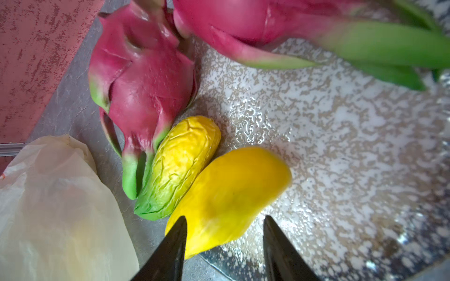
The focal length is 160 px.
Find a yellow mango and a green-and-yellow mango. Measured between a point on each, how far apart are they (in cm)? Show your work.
Yellow mango: pixel (231, 194), depth: about 10.7 cm
Green-and-yellow mango: pixel (178, 168), depth: about 13.7 cm
Gap in the image plane: about 4.6 cm
Depth gap = 13.7 - 10.7 = 3.0 cm
Distance = sqrt(gap in the image plane^2 + depth gap^2) = sqrt(4.6^2 + 3.0^2) = 5.5 cm
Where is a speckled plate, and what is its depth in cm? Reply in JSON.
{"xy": [341, 145], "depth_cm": 11.6}
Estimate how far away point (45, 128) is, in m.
0.472
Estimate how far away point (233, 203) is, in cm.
10.7
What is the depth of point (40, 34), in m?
0.334
